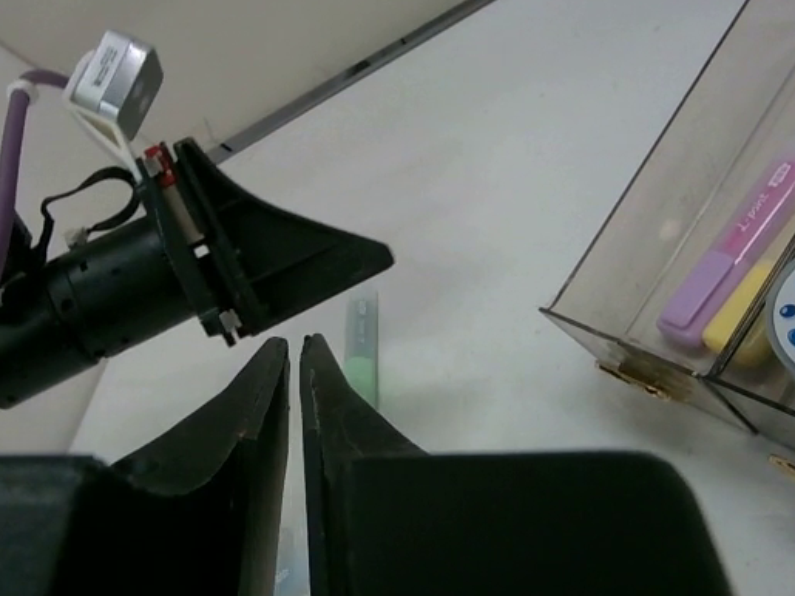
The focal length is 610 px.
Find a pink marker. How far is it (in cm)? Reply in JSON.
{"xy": [780, 193], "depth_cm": 27.9}
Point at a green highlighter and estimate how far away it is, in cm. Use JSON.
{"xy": [361, 311], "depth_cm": 49.2}
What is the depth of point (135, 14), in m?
0.78
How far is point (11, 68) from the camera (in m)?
0.87
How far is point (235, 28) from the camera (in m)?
0.76
